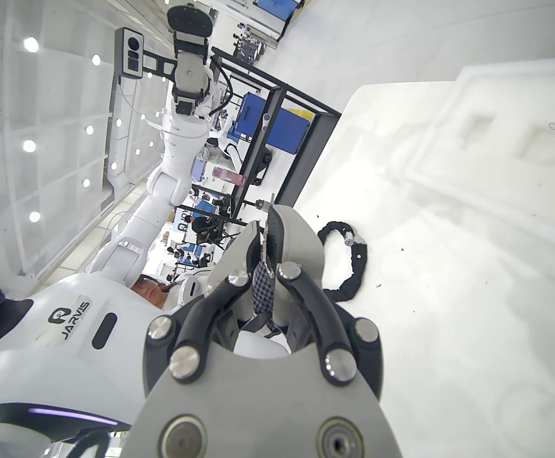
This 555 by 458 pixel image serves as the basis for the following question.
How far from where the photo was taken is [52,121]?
3.060m

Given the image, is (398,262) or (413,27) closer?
(398,262)

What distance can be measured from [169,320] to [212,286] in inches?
0.81

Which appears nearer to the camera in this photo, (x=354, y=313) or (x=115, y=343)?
(x=115, y=343)

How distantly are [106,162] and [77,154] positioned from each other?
3.665ft

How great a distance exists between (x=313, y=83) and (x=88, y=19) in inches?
147.07

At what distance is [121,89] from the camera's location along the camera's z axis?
435.2cm

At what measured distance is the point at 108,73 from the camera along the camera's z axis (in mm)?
3805

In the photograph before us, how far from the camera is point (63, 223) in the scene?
4.072 meters

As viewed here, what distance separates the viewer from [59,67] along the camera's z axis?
2784mm

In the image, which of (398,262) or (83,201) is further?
(83,201)

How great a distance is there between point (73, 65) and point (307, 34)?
3.799m

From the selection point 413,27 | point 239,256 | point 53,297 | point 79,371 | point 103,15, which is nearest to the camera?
point 239,256

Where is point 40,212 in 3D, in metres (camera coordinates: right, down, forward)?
(-4.035, -0.157, 3.424)

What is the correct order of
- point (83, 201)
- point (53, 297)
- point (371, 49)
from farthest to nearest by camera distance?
point (83, 201) > point (371, 49) > point (53, 297)

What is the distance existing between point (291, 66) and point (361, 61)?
2.271 meters

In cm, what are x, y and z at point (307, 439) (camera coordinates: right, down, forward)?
(0.9, 5.3, 4.7)

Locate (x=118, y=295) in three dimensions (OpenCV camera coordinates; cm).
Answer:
(-31.6, 15.4, 42.3)

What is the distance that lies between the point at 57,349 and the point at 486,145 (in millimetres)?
707

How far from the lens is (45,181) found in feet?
10.924

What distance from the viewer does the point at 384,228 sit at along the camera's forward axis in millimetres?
425

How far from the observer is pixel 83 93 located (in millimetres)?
3433

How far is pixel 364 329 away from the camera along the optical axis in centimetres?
6.9
